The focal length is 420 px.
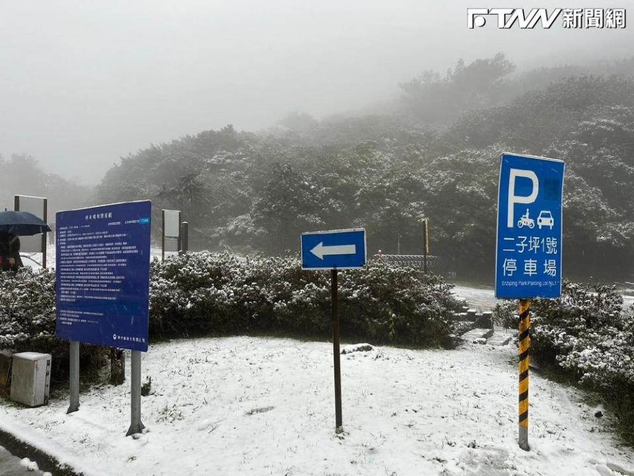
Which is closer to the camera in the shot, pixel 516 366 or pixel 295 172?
pixel 516 366

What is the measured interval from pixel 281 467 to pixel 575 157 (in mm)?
30870

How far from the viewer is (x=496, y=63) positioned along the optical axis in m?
50.1

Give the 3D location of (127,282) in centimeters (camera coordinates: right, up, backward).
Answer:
(-174, -41, -389)

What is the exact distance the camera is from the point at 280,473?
3.36 metres

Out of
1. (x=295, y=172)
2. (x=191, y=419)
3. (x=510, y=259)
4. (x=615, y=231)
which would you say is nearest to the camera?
(x=510, y=259)

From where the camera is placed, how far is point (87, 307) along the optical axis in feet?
14.1

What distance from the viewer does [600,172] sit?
2714 centimetres

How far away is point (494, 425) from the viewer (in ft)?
13.7

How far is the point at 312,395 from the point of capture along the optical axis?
4840 millimetres

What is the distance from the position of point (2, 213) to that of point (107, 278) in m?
7.84

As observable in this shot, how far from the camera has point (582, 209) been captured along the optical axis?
24.2 metres

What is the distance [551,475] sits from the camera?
11.1 feet

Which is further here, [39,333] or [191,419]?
[39,333]

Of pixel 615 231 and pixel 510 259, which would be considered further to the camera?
pixel 615 231

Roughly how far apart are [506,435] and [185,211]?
3323 centimetres

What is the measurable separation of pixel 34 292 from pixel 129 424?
3.28m

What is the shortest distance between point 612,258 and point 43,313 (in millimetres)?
28944

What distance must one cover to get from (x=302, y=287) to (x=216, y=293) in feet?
5.21

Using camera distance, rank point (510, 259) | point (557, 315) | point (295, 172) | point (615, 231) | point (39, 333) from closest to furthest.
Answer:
1. point (510, 259)
2. point (39, 333)
3. point (557, 315)
4. point (615, 231)
5. point (295, 172)

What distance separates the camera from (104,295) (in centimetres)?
410

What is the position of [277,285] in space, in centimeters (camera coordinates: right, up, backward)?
(-75, -90, -796)

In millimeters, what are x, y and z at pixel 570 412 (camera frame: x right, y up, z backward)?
(2846, -1950, -4754)
